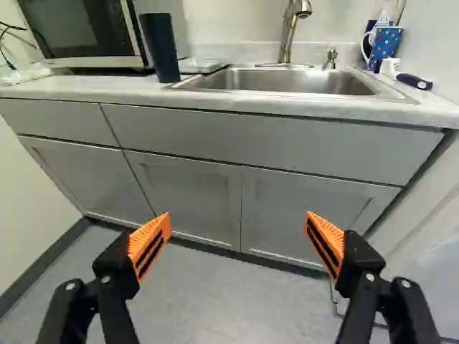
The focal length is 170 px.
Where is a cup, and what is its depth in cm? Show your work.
Pixel: (160, 47)
Edges: (148, 49), (175, 45)
Apparent span = sqrt((175 - 148)**2 + (49 - 45)**2) = 27 px
Actual span ~ 8.2 cm
Distance = focal length * actual span / apparent span = 170 * 8.2 / 27 = 51.6 cm
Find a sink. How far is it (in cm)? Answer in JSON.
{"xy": [280, 80], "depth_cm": 76.5}
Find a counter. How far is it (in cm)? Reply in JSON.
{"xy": [79, 87], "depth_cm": 53.4}
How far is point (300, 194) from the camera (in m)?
0.56
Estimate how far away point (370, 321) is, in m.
0.08
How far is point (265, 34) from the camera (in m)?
0.80
